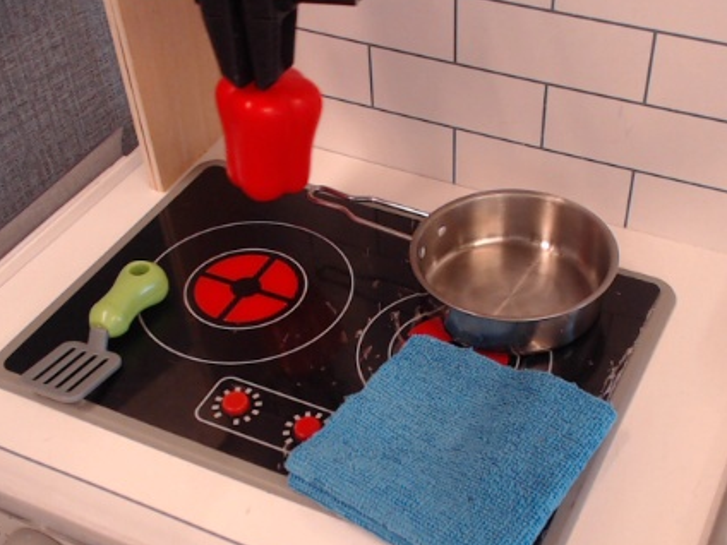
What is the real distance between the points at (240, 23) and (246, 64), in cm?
1.9
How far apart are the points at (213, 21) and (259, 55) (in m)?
0.024
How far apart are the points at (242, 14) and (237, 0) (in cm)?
1.0
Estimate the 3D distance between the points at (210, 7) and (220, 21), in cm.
0.7
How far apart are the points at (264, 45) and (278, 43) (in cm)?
0.6
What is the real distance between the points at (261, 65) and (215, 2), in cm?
3.3
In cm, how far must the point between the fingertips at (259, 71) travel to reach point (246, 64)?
0.7
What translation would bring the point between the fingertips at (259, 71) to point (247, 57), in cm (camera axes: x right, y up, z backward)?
-0.5, 0.6, 0.1
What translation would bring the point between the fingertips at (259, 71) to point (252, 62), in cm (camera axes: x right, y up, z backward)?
-0.4, 0.5, -0.5
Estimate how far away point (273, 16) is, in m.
0.452
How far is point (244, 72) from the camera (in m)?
0.484
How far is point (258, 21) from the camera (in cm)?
45.5
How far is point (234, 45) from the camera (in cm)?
47.0
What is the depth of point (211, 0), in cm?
45.5
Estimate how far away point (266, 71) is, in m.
0.470
